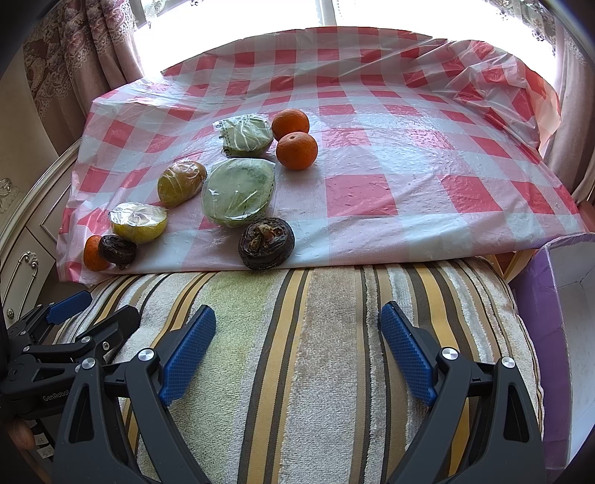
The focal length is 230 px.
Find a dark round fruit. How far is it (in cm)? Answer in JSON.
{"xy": [267, 241], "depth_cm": 14.6}
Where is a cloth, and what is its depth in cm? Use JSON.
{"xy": [428, 131], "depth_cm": 24.9}
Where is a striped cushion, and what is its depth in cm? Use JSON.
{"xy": [296, 394], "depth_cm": 7.9}
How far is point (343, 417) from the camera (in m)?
0.07
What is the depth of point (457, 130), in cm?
25.3
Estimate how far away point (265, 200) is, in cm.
16.4
